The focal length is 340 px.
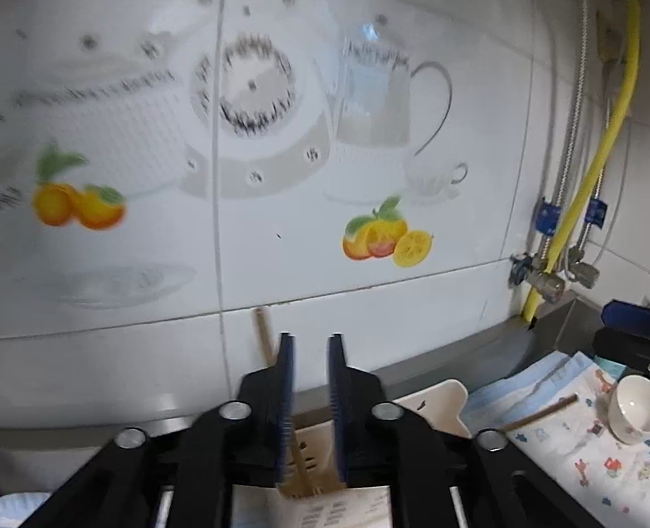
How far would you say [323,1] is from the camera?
18.4cm

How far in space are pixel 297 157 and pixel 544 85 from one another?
32.7cm

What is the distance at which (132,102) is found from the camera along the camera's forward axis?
16.5 cm

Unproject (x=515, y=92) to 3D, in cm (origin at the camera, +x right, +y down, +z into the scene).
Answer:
(20.5, -18.1, 29.3)

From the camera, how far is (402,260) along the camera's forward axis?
1.030 feet

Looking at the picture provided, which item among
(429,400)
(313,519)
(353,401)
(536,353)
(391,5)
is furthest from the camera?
(536,353)

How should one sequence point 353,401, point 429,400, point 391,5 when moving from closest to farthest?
point 353,401 < point 391,5 < point 429,400

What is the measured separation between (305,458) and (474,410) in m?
0.301

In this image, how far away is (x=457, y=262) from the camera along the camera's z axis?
0.354 m

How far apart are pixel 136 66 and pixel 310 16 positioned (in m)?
0.117

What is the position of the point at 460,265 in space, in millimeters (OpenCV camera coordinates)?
(150, 2, 359)

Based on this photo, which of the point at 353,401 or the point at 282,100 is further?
the point at 282,100

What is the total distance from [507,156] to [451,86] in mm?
116

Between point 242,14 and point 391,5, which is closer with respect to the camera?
point 242,14

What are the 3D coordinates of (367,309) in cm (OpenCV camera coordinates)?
(4.0, 4.3, 32.2)

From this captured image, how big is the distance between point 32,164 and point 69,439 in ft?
0.790

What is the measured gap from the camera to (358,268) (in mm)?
295

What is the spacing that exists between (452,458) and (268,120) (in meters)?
0.209

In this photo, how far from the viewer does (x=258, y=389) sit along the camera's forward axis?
9.0cm

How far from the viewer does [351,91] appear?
22.3cm

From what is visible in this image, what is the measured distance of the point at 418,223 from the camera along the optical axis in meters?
0.304

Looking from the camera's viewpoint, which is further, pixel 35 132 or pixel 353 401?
pixel 35 132

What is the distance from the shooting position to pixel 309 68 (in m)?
0.203
